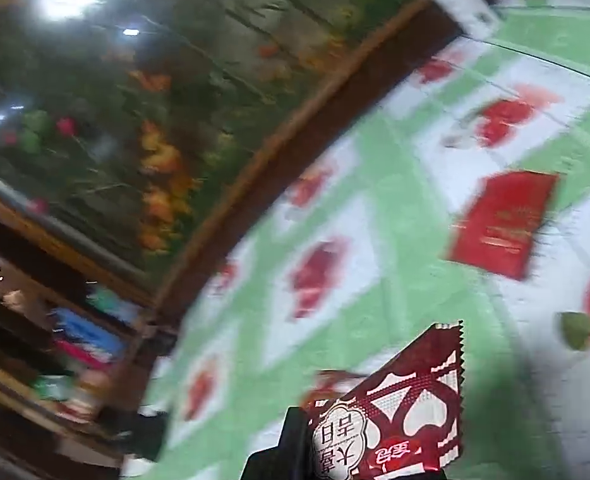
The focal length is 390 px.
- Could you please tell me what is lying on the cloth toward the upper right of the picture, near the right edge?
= A small red packet
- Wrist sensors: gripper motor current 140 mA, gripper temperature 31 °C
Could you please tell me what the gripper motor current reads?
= 140 mA
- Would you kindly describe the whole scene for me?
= The tilted view shows a surface covered in a green and white checked cloth with red printed motifs. A plain red packet lies on it, and a red-and-white patterned wrapper with a serrated edge is at the dark gripper tip. Beyond the surface are a dark area with orange and pink flower-like shapes and some blurry, colourful clutter.
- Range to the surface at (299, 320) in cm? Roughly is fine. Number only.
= 31
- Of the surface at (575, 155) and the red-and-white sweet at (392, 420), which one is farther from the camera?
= surface at (575, 155)
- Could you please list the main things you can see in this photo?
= Patterned tablecloth, red packet, red-and-white wrapper, dark gripper tip, blurry background clutter
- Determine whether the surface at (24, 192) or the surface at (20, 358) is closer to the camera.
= surface at (24, 192)
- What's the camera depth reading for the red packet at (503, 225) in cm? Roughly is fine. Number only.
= 16
